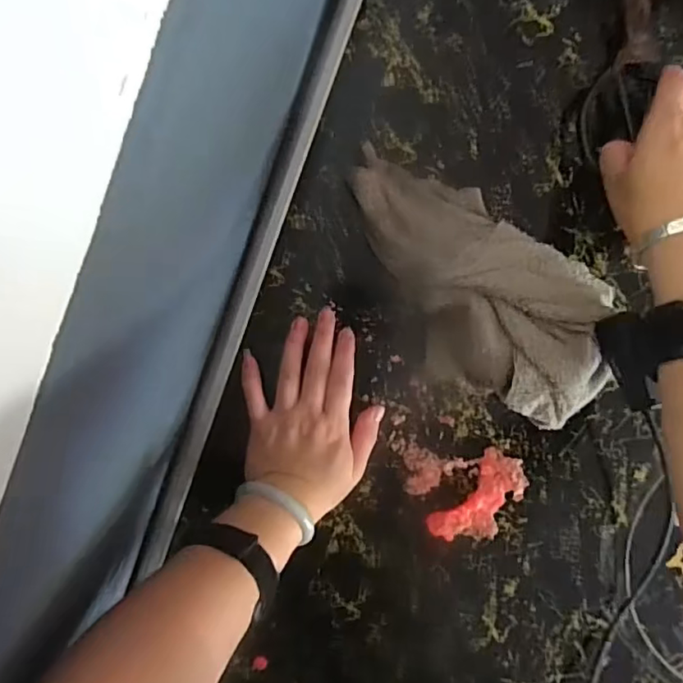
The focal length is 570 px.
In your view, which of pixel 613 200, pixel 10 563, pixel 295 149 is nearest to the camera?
pixel 10 563

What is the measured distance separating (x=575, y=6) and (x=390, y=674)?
1.876 ft

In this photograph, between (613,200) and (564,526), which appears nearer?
(613,200)

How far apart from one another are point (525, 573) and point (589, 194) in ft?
1.054

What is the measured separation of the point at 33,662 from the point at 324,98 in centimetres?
41.7

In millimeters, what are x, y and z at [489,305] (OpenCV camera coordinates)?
(107, -26, 415)

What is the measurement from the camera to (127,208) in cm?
20.8

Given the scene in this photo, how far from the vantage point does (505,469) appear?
18.63 inches

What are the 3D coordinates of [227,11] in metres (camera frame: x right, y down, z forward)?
(-0.048, -0.139, 0.241)

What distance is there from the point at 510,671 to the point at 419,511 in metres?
0.164

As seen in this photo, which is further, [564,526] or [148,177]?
[564,526]

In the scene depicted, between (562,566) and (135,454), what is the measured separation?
1.200 feet

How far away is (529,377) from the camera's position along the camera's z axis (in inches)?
16.50

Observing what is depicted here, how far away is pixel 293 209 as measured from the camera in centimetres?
45.7

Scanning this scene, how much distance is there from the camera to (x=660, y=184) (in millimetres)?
373

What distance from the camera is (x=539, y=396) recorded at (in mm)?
423

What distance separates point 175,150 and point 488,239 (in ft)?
0.859

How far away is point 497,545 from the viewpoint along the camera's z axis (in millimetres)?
488

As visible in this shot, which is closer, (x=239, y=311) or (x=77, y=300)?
(x=77, y=300)

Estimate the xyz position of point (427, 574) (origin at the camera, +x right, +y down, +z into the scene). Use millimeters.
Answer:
(73, 198, 487)

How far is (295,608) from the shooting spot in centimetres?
48.9

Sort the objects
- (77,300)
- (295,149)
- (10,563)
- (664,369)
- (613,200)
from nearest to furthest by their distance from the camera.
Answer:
(77,300) → (10,563) → (664,369) → (613,200) → (295,149)

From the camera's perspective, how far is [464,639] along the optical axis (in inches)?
19.29
